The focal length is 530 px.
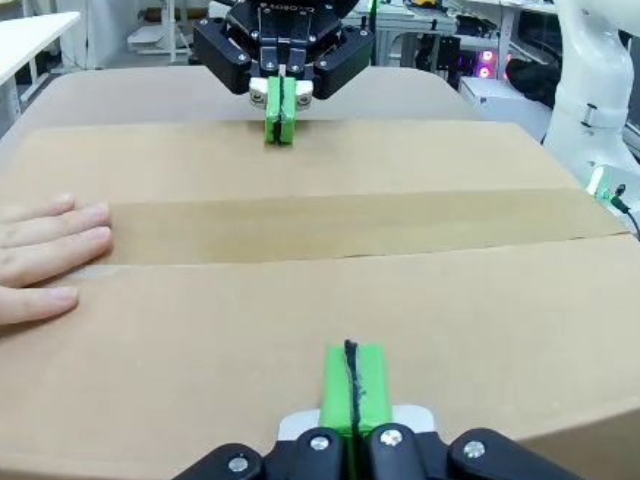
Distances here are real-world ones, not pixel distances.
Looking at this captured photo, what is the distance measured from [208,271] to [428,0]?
232.1 cm

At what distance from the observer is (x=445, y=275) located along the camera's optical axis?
0.720 ft

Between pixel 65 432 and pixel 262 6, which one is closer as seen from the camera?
pixel 65 432

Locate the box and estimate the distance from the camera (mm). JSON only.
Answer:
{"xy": [280, 306], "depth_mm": 200}

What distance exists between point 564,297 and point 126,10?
4.533m

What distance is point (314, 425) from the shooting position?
116mm

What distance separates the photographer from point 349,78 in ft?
1.100

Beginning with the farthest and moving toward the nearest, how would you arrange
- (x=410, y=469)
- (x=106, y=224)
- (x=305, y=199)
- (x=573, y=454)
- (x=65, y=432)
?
(x=305, y=199) → (x=106, y=224) → (x=573, y=454) → (x=65, y=432) → (x=410, y=469)

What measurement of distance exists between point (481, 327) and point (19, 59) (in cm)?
98.8

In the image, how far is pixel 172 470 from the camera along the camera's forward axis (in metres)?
0.136

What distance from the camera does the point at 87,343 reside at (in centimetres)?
17.5

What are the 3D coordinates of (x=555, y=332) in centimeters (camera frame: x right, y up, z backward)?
(9.3, -3.7, -19.4)

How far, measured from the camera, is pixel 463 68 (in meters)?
2.231

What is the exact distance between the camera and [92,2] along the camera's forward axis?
3.166m

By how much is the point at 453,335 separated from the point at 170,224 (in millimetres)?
133

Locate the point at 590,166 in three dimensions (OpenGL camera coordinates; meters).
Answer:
(0.395, 0.105, -0.698)

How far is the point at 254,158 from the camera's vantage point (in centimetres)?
29.3

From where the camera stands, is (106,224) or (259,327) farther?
(106,224)
